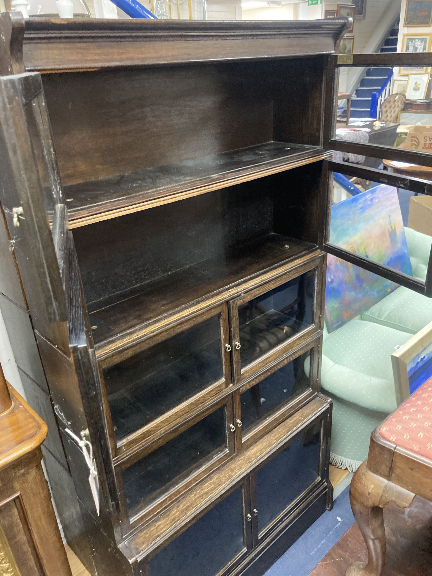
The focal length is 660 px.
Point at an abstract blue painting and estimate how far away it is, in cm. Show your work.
Pixel: (369, 241)
Edges: (335, 329), (383, 185)
Size in the image = √((383 − 335)² + (329 − 185)²) = 152 px
Real size ≈ 73.0 cm
Depth = focal length × real size ÷ size in the image = 660 × 73.0 ÷ 152 = 317.0 cm
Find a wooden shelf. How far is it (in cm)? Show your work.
Pixel: (181, 181)
Edges: (68, 206), (322, 148)
Size in the image = √((322 − 68)² + (206 − 148)²) = 261 px
Real size ≈ 86.8 cm
Depth = focal length × real size ÷ size in the image = 660 × 86.8 ÷ 261 = 219.5 cm
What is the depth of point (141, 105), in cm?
233.5
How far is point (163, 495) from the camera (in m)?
2.404
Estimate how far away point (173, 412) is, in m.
2.329
